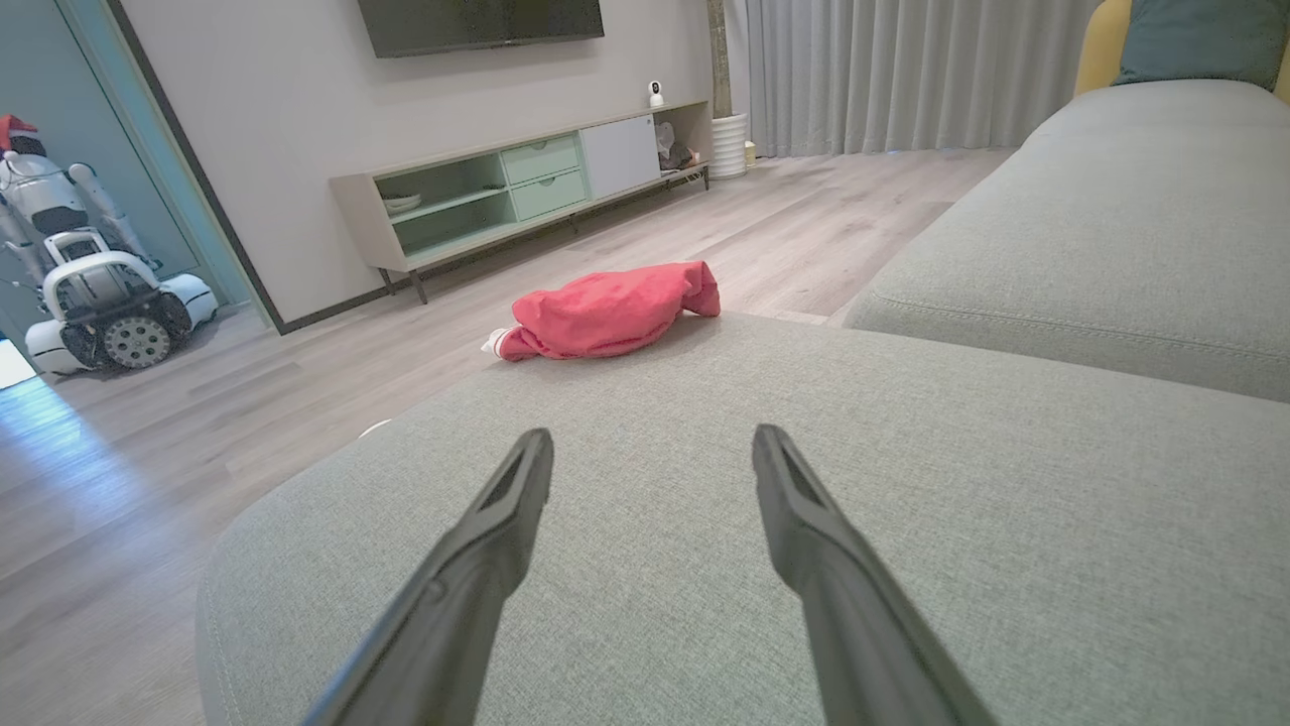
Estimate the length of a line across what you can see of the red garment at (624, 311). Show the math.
Real size ~ 18.9 cm
Edges: (520, 325), (718, 300)
Apparent size = sqrt((718 - 520)**2 + (325 - 300)**2) = 200 px
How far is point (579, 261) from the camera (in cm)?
215.5
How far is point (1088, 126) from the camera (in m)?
1.097
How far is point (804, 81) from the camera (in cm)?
344.2
